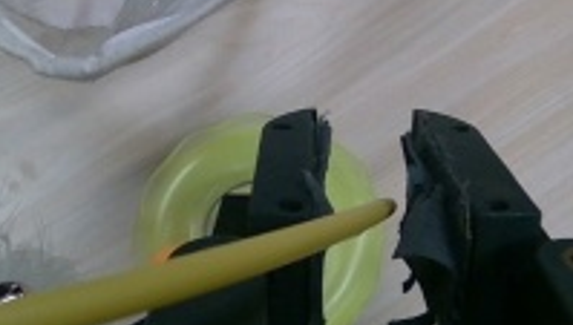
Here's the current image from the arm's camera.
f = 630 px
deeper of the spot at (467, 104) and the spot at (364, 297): the spot at (467, 104)
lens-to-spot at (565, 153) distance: 28.9 centimetres
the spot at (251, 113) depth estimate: 28.4 centimetres
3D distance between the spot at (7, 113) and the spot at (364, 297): 17.3 centimetres
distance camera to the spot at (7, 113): 27.7 centimetres
